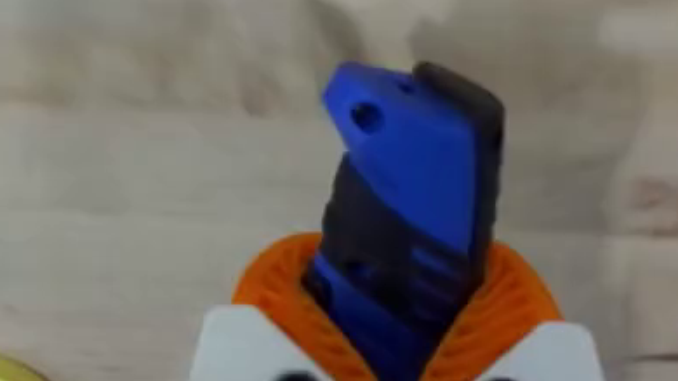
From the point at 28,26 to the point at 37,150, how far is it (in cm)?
5.3

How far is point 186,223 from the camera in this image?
0.976 feet

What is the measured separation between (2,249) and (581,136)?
271mm

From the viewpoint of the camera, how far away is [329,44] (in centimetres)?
27.3

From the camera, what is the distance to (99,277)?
306 millimetres

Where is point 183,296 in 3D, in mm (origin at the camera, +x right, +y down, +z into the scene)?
(-74, 51, 306)

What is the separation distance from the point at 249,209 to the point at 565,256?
0.15m

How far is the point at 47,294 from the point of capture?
31.0 cm

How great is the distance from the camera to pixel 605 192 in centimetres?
28.4

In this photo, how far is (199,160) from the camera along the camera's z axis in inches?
11.41

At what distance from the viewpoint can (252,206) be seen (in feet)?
0.96

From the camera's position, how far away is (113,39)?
0.911 ft

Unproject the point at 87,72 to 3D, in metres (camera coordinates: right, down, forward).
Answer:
(-0.107, -0.051, 0.282)

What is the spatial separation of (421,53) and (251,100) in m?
0.08

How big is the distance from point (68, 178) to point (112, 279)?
5.1 centimetres

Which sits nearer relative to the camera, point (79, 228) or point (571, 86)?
point (571, 86)

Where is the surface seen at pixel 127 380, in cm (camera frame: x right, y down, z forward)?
(-10.4, 9.4, 31.8)

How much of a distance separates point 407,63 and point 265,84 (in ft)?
0.20

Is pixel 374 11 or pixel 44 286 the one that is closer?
pixel 374 11

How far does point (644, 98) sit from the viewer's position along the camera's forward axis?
27.2 centimetres

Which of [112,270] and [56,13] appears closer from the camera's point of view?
[56,13]
